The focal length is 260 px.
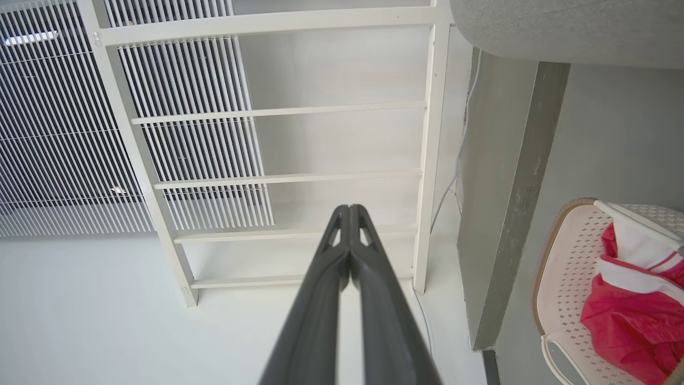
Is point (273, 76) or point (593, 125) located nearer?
point (593, 125)

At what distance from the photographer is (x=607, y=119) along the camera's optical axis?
45.7 centimetres

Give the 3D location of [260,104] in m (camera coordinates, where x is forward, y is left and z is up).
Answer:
(0.938, 0.293, 0.313)

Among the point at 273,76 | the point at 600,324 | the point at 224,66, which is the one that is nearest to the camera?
the point at 600,324

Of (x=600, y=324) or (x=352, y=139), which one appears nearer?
(x=600, y=324)

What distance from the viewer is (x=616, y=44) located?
171 mm

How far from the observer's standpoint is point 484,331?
854 mm

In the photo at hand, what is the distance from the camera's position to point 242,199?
3.047 feet

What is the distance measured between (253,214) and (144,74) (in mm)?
535

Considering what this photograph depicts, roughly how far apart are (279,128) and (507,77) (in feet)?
2.396

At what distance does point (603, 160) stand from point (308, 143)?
82.8 centimetres

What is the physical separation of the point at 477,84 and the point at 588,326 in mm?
663

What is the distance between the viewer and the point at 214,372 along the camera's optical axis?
895 millimetres

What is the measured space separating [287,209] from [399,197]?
46.4 cm

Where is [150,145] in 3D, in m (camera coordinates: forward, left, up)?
(0.800, 0.598, 0.143)

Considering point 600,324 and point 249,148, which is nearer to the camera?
point 600,324

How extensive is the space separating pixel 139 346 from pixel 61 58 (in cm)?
100.9

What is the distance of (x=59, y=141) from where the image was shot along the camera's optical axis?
2.897 ft

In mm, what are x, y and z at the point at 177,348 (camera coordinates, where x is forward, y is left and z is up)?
(923, 599, -576)

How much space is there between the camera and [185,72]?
28.93 inches

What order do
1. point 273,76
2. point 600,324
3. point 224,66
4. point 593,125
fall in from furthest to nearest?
1. point 273,76
2. point 224,66
3. point 593,125
4. point 600,324

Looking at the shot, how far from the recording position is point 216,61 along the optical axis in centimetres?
71.1

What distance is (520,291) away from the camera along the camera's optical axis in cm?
74.2
